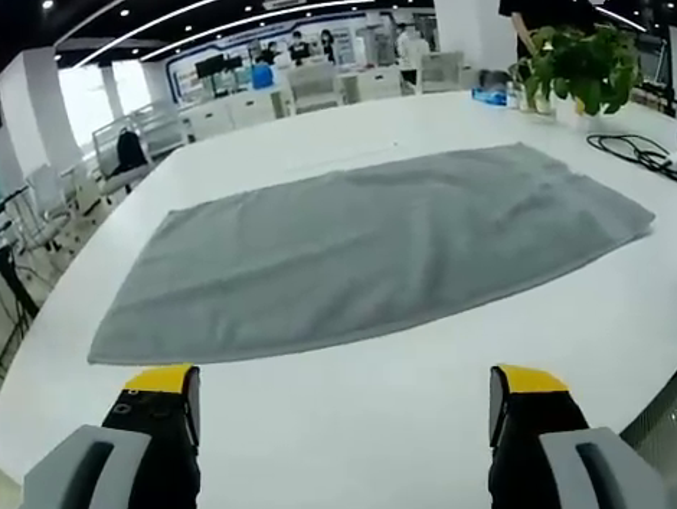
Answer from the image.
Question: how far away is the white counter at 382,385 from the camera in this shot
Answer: 20.0 centimetres

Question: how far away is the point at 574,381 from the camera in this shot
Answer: 15.7 centimetres

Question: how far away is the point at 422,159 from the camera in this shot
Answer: 50.6 centimetres

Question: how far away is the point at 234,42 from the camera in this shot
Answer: 512.3 centimetres

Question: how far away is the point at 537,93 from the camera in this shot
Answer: 60.4 centimetres

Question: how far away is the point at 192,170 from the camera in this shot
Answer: 72.8 centimetres

